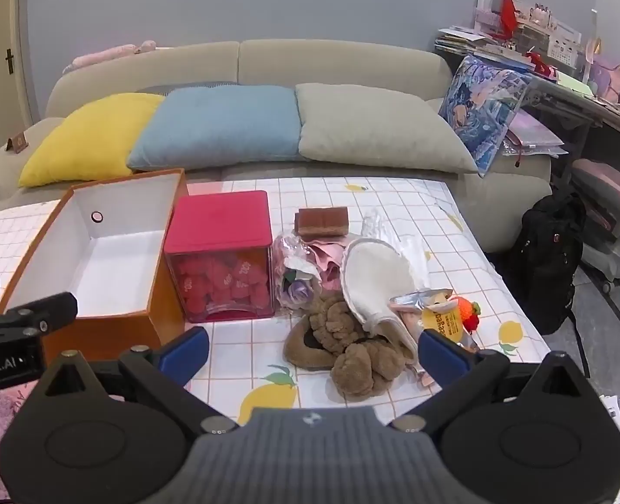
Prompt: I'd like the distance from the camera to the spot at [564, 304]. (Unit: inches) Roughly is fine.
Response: 31 inches

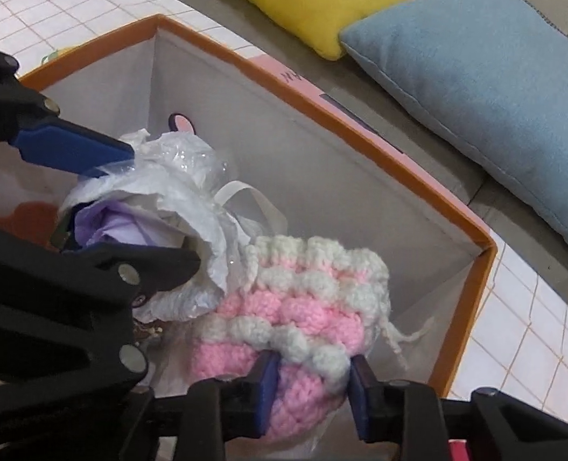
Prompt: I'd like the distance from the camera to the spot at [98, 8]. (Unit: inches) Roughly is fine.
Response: 15 inches

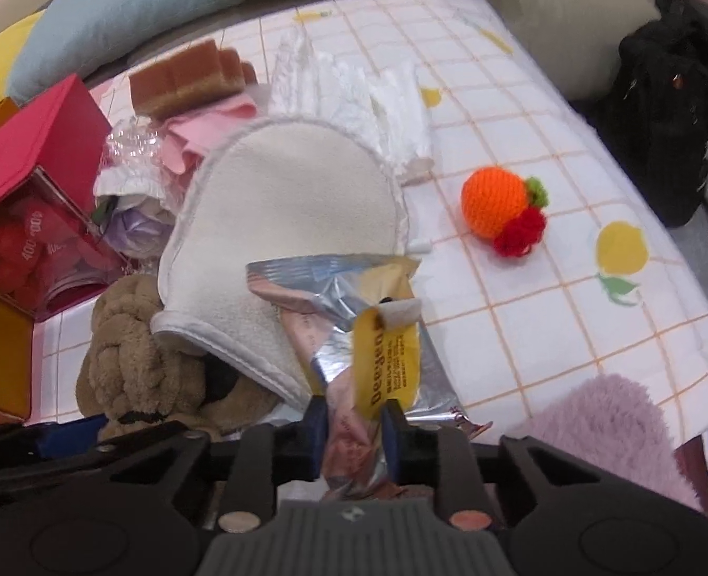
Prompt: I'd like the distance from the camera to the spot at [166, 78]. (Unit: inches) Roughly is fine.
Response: 8 inches

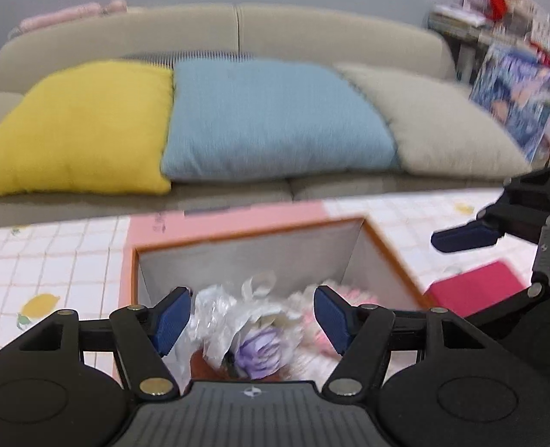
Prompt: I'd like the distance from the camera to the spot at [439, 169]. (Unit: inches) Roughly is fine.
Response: 22 inches

